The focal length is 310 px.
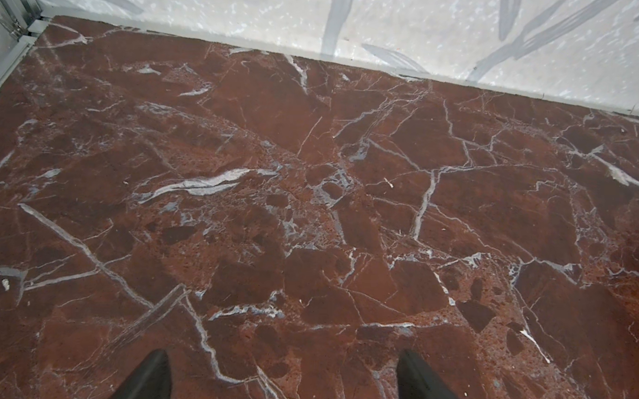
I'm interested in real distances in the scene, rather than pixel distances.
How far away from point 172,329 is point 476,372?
0.749 ft

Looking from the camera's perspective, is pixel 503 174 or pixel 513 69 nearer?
pixel 503 174

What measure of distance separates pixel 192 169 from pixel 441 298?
0.242 metres

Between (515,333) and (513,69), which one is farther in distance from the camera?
(513,69)

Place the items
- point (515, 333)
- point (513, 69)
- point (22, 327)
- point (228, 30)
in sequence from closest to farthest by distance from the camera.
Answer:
point (22, 327), point (515, 333), point (228, 30), point (513, 69)

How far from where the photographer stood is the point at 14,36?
1.157ft

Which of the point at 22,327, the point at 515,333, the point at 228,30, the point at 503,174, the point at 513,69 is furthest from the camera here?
the point at 513,69

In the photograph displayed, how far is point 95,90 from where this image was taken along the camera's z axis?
30.0 cm

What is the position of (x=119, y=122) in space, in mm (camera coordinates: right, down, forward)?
(-197, -71, 289)

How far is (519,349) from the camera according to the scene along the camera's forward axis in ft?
0.891

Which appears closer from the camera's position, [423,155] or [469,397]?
[469,397]

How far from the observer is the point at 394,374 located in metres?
0.241

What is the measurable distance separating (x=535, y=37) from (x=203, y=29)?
16.37 inches

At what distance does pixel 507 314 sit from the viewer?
0.284m

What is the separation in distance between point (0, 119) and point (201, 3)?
243 millimetres

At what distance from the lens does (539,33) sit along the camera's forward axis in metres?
0.406

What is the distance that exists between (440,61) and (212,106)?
306 millimetres

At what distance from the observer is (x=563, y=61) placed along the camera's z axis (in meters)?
0.437

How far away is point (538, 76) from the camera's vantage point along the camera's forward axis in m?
0.453

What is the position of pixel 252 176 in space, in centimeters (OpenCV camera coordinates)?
(-6.4, -2.1, 29.3)

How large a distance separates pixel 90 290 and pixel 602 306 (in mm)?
425

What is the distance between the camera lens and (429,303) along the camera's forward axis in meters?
0.273

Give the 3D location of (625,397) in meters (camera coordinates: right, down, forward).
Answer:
(0.233, 0.142, 0.273)
